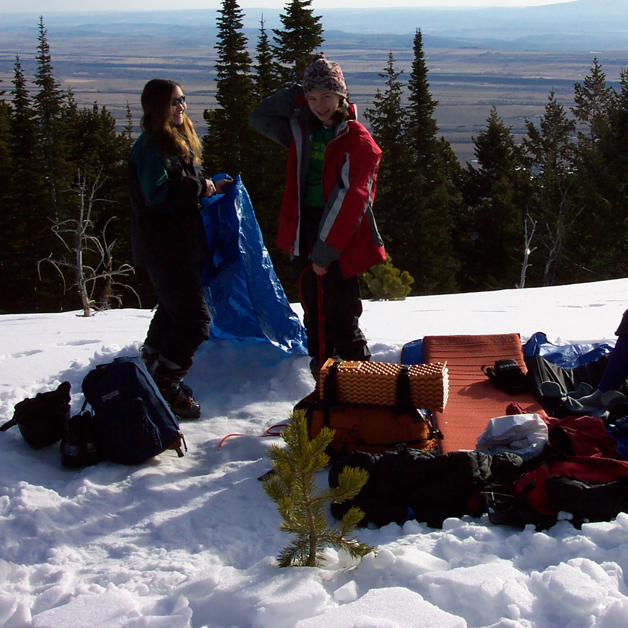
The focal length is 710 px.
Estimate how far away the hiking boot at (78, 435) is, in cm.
343.9
